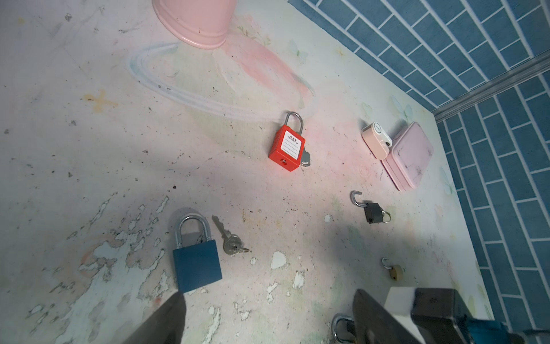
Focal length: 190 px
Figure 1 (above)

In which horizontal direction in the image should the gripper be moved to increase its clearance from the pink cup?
right
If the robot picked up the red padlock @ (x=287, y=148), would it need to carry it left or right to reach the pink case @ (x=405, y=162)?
right
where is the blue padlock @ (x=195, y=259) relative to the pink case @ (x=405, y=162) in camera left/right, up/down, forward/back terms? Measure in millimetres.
339mm left, 106mm down and 211mm back
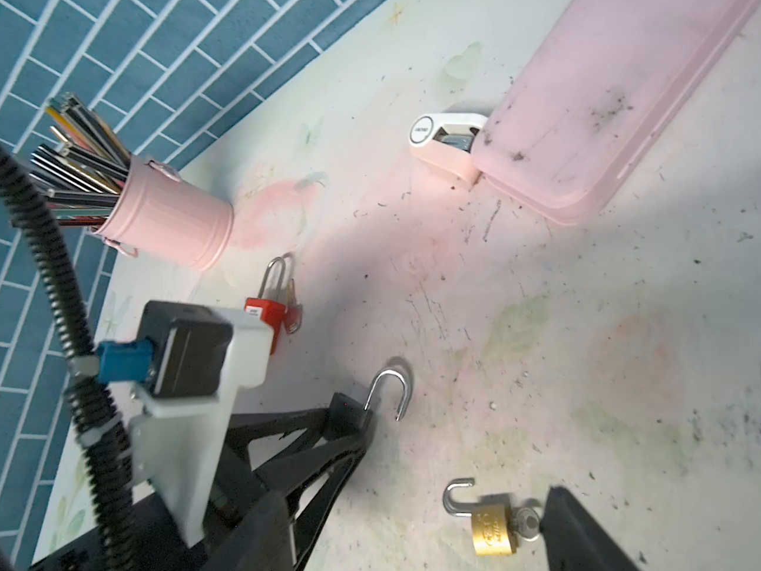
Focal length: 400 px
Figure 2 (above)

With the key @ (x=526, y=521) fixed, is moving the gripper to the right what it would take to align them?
yes
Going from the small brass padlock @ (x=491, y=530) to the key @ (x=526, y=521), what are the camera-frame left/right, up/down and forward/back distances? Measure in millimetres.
16mm right, 6mm up and 2mm back
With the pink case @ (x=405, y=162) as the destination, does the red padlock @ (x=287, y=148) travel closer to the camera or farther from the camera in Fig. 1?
farther
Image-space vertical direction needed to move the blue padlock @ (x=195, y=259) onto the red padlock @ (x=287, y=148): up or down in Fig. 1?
up
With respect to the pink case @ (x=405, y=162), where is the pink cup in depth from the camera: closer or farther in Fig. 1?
closer
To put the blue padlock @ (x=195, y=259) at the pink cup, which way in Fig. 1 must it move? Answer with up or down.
up
